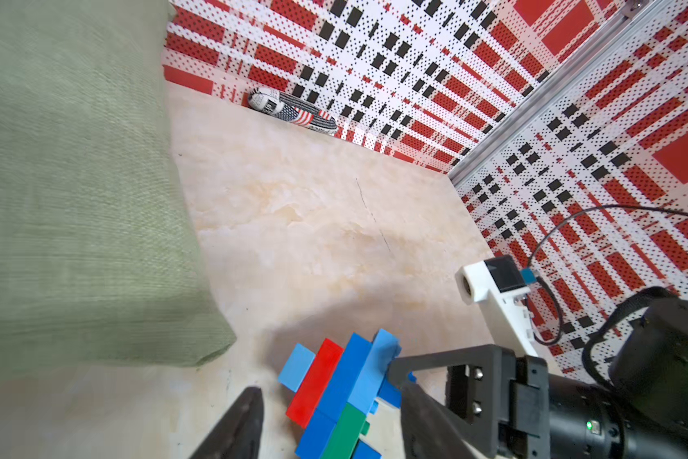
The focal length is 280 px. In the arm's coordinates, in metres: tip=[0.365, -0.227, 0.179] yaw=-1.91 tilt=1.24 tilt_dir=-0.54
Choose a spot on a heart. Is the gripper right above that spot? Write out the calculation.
Heart: at (337, 396)
Going straight down, the gripper lands at: (216, 452)
Offset right in the picture ≈ 0.072 m
Offset up in the picture ≈ 0.033 m
Picture right, in the arm's axes = (cos(yaw), sin(yaw)) = (cos(-1.91), sin(-1.91)) = (-0.333, -0.943)
Picture up, in the arm's axes = (-sin(yaw), cos(yaw)) = (0.943, -0.333)
Move = offset right × picture right + offset up × picture up = 0.072 × (-0.333, -0.943) + 0.033 × (0.943, -0.333) = (0.007, -0.079) m
New position = tip + move = (0.365, -0.227) + (0.007, -0.079) = (0.372, -0.306) m
Distance to move = √(0.007² + (-0.079)²) = 0.079 m
Lined up (within 0.02 m)? 0.079 ≥ 0.02, so no
